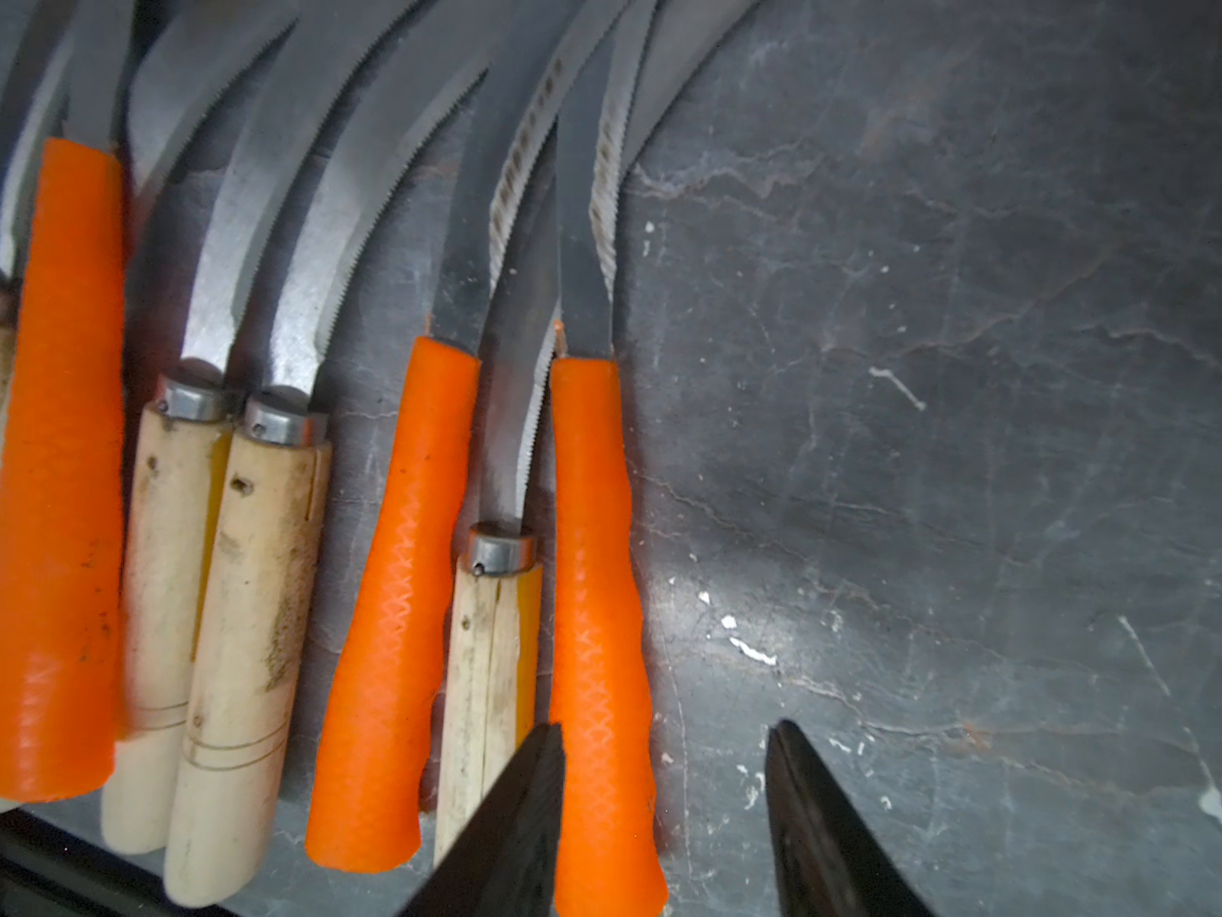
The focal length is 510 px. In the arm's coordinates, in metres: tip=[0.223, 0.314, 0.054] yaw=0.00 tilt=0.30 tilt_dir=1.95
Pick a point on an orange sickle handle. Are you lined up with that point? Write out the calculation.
Orange sickle handle: at (61, 367)
Where the gripper would land: (689, 625)
Gap right in the picture ≈ -0.142 m
Gap up in the picture ≈ 0.063 m
Picture right, in the arm's axes = (cos(yaw), sin(yaw)) = (cos(0.00), sin(0.00)) = (1.000, 0.000)
Picture up, in the arm's axes = (-sin(yaw), cos(yaw)) = (0.000, 1.000)
Move = gap right · picture right + gap up · picture up = -0.142 · (1.000, 0.000) + 0.063 · (0.000, 1.000) = (-0.142, 0.063) m
Goal = tip + move = (0.223, 0.314) + (-0.142, 0.063) = (0.081, 0.377) m
Distance to move = √((-0.142)² + 0.063²) = 0.155 m
Lined up (within 0.02 m)? 0.155 ≥ 0.02, so no
